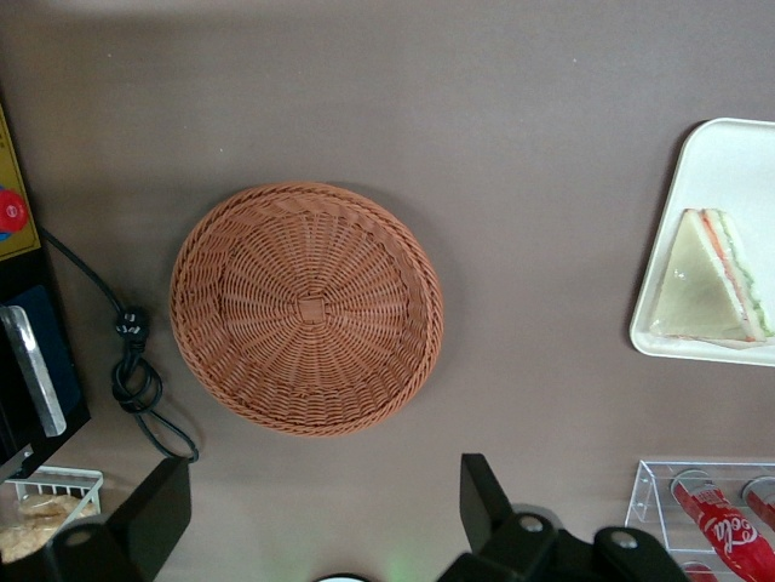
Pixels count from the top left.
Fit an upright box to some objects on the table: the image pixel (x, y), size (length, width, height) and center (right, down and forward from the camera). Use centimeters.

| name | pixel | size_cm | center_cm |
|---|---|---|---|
| round wicker basket | [302, 308] | [28.2, 28.1, 6.0] | [-8.7, 2.2, 52.6] |

